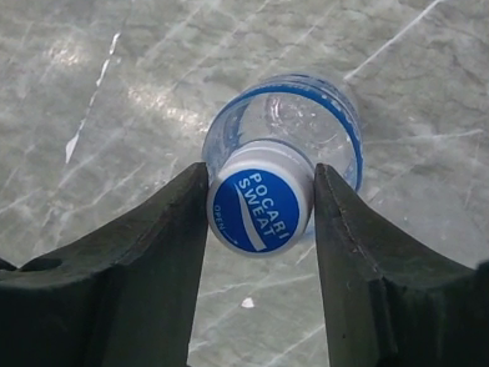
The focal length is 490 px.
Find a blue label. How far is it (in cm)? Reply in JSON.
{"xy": [256, 206], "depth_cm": 13.3}
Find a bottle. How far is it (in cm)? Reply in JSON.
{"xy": [295, 121], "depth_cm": 17.0}
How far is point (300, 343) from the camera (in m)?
0.37
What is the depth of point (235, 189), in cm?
13.2
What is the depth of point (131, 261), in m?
0.08
